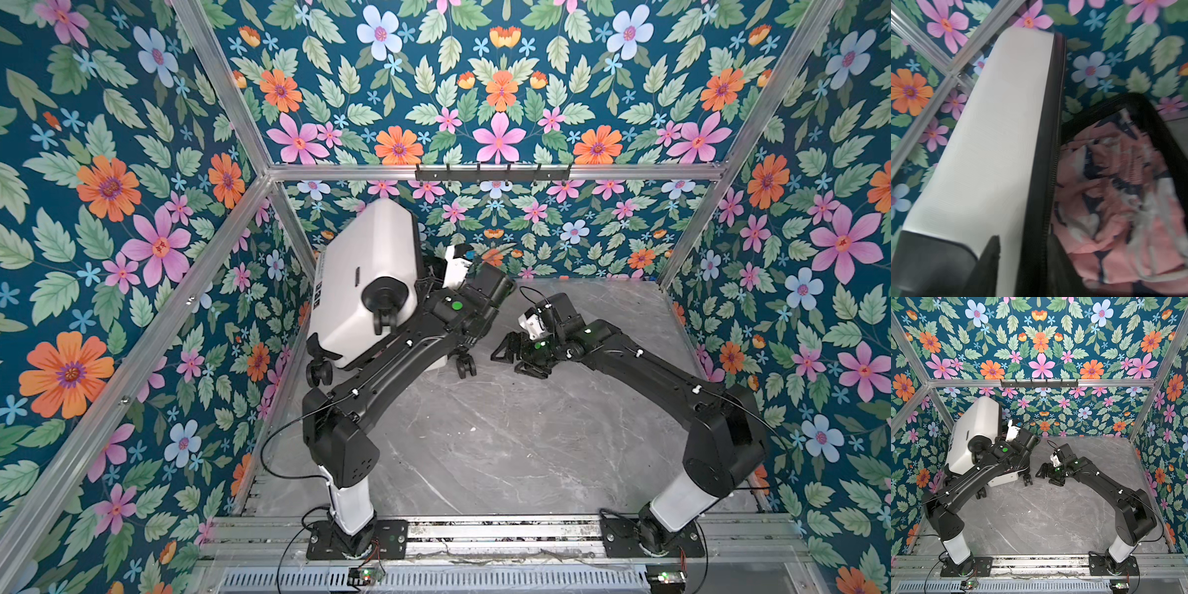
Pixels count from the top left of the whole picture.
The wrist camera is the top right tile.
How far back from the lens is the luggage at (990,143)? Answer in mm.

132 mm

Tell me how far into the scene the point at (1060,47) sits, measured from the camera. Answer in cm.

19.2 cm

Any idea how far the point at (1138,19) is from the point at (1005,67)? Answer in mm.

278 mm

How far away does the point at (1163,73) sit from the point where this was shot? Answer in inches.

14.5 in

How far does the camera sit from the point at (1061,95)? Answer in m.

0.155 m

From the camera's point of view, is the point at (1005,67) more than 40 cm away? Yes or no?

No

